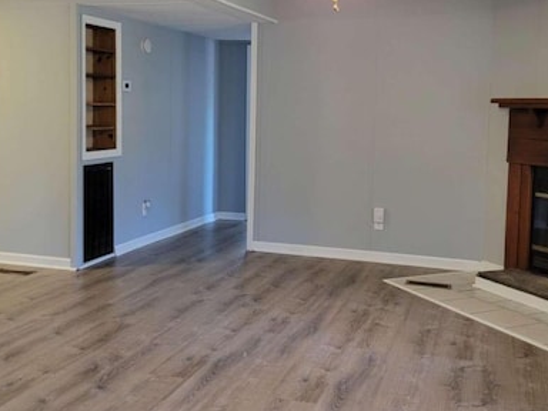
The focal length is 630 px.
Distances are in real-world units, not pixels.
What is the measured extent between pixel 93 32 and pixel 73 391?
10.9ft

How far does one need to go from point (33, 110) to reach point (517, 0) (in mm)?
4058

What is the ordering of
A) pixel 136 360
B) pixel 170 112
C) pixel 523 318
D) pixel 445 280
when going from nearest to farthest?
pixel 136 360 < pixel 523 318 < pixel 445 280 < pixel 170 112

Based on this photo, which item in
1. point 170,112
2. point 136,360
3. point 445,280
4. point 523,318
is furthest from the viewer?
point 170,112

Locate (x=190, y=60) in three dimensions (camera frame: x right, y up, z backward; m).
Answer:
(-0.90, 1.57, -6.71)

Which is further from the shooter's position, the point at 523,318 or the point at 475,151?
the point at 475,151

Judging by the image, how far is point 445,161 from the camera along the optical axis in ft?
17.6

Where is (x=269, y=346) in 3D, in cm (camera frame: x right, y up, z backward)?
(-3, -81, -373)

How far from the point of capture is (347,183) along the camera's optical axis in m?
5.72

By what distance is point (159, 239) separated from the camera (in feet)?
21.0

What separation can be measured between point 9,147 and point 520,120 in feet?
13.8

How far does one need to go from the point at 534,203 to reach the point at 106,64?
149 inches

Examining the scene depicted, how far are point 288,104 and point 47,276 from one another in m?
2.55

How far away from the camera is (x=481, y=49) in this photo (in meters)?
5.15

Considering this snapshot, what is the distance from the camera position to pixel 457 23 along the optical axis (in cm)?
519

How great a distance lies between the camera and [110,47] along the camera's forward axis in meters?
5.41

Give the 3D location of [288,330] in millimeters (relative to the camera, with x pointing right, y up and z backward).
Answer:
(94, -772, -3993)

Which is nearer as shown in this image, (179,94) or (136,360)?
(136,360)

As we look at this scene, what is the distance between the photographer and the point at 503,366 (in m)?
3.50

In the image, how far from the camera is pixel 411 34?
534 centimetres

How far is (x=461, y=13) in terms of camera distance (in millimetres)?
5170

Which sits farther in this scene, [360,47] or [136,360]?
[360,47]

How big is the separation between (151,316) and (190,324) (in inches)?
12.1
